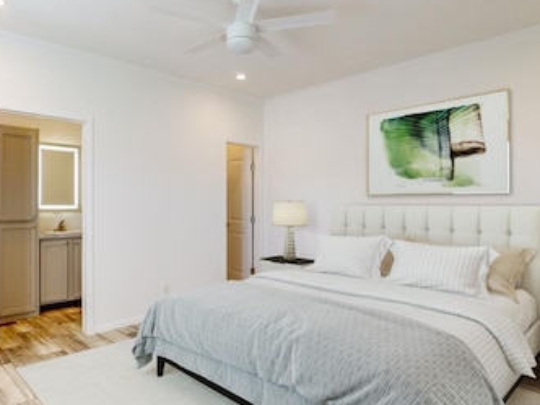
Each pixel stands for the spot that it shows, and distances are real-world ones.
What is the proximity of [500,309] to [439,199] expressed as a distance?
1474 mm

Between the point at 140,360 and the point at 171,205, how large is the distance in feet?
6.18

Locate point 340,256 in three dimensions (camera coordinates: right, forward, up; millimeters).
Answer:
(603, 3584, -480)

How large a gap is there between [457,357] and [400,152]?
8.47 feet

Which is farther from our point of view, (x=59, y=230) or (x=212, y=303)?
(x=59, y=230)

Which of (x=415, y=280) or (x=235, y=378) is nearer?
(x=235, y=378)

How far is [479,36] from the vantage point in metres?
3.53

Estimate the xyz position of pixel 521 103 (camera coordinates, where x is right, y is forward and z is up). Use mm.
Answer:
(2045, 3478, 818)

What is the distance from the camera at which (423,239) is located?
3.84m

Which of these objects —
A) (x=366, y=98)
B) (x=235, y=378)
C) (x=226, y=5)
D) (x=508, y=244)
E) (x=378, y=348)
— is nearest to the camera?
(x=378, y=348)

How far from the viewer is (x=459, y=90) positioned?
12.4ft

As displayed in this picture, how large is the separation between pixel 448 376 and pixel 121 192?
3.26 meters

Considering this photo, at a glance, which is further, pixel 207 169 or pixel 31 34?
pixel 207 169

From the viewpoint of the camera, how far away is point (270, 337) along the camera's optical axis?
2.12m

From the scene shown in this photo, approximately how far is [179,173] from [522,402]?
3.57 m

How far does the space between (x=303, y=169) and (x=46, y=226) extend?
3.41 meters

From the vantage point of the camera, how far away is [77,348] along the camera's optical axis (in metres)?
3.34

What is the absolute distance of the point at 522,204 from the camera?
3.48 m

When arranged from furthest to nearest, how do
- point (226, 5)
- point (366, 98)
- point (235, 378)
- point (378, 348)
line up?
point (366, 98) → point (226, 5) → point (235, 378) → point (378, 348)

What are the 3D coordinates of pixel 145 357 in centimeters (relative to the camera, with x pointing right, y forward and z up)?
(-95, 288, -116)

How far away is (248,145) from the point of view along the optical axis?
17.3 feet

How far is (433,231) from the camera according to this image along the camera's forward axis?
3.80 meters

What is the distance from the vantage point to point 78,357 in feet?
10.3
